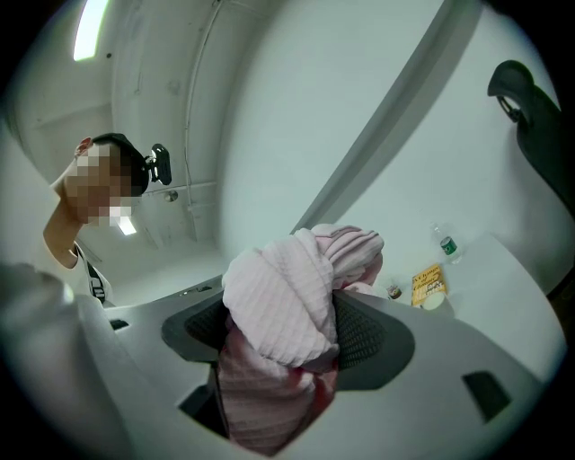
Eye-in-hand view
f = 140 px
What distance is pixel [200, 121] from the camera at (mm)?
Roughly 1287 mm from the viewpoint.
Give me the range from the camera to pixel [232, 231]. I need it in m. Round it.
It's roughly 2.04 m from the lens.
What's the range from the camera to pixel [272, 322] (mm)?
I'd estimate 62 mm.
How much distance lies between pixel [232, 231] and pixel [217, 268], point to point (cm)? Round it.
Around 145 cm.
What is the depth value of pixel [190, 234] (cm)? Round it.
About 304 cm.
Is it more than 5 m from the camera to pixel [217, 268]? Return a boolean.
false
